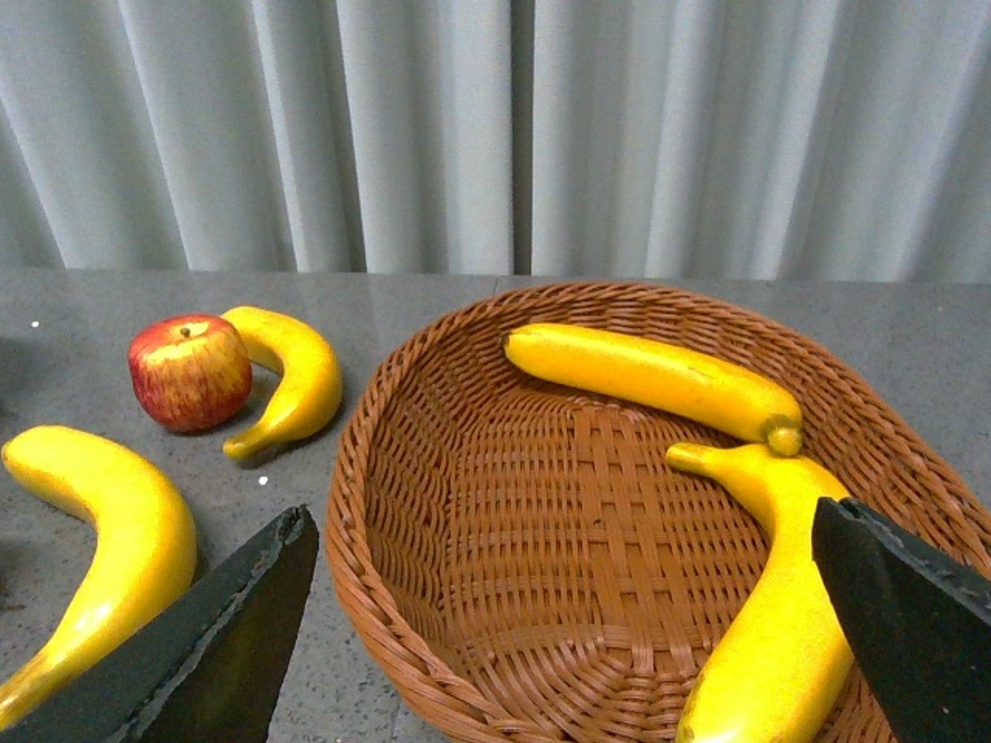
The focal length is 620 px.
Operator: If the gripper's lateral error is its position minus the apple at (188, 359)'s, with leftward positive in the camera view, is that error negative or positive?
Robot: negative
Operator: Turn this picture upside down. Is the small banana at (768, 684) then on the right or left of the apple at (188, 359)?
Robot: left
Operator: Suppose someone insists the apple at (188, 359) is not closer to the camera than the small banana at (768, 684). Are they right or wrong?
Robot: right
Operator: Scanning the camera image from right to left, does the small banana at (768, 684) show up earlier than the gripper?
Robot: yes
